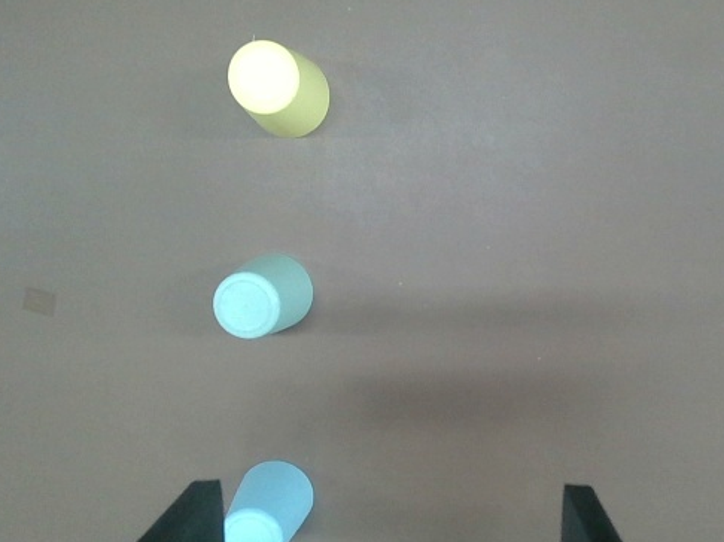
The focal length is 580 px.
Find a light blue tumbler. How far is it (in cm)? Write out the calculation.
Position in the image: (273, 501)
Opposite edges: (234, 499), (296, 529)
Span in the image = sqrt((296 - 234)**2 + (529 - 499)**2) = 69 px
Real span ~ 6.3 cm
Distance = focal length * real span / span in the image = 580 * 6.3 / 69 = 53.0 cm
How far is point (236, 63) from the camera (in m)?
0.445
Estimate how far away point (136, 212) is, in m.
0.548
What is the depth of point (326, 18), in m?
0.523
